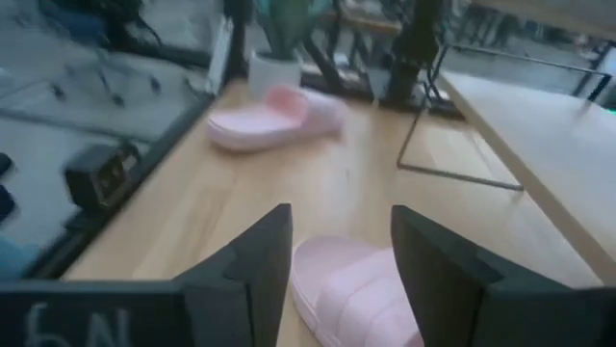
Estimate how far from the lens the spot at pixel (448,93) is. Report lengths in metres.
0.355
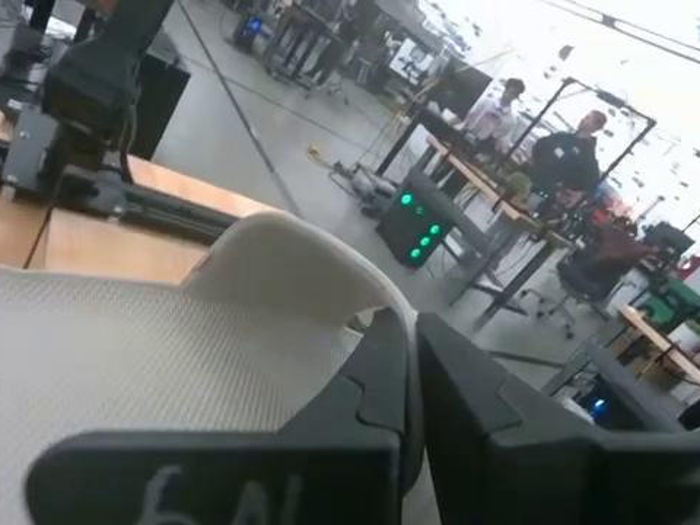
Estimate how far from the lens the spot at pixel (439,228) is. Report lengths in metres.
3.633
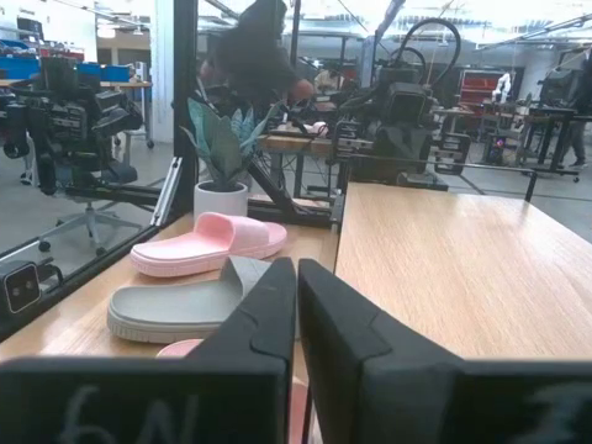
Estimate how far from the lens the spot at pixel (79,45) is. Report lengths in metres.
4.233
